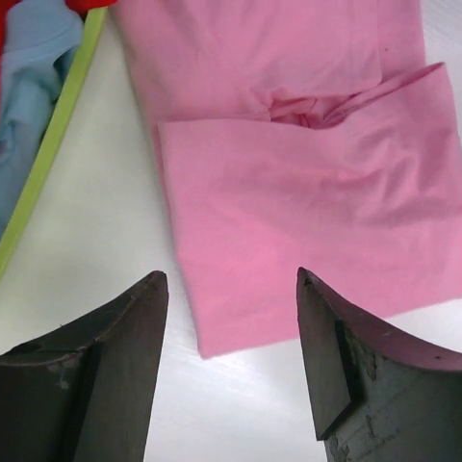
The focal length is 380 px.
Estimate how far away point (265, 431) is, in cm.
35.7
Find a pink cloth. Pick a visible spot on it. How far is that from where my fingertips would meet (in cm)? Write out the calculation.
Where the fingertips would meet: at (230, 280), depth ~ 14.9 cm
Pink cloth: at (303, 122), depth ~ 30.7 cm
Ahead = object depth - fingertip depth = 30.7 - 14.9 = 15.8 cm
Right of the fingertips ~ 6.1 cm
Down from the fingertips ~ -10.8 cm
Straight-line distance = sqrt(ahead**2 + right**2 + down**2) = sqrt(15.8**2 + 6.1**2 + (-10.8)**2) = 20.1 cm
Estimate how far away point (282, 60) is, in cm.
29.6
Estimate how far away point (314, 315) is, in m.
0.113
